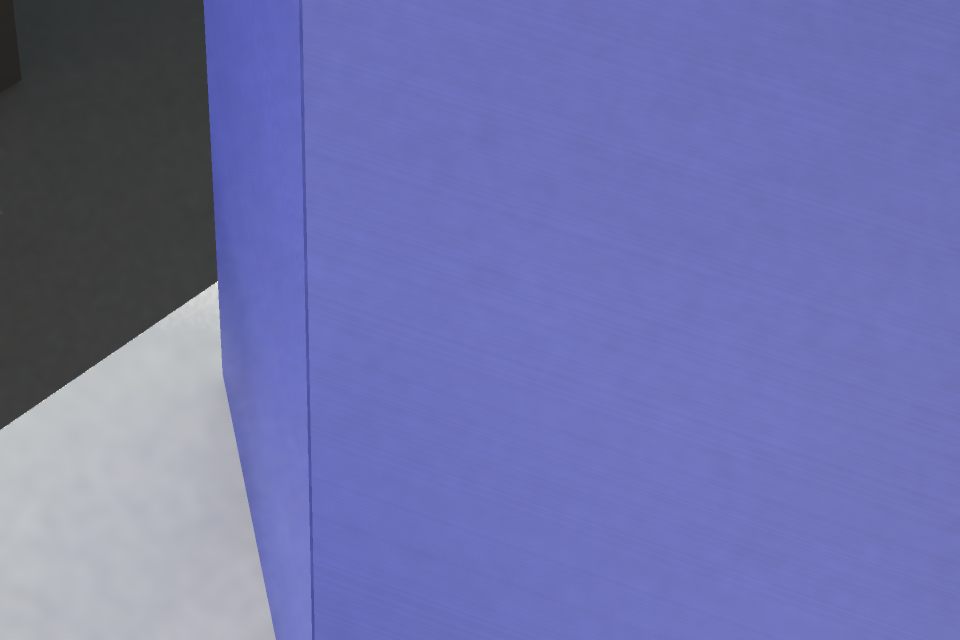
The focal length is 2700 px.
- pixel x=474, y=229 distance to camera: 78.0 cm.
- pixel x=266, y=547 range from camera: 110.5 cm.
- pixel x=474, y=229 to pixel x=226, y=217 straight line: 33.7 cm.
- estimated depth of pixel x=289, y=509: 98.4 cm.
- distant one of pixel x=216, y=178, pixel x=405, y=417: Pixel x=216, y=178.
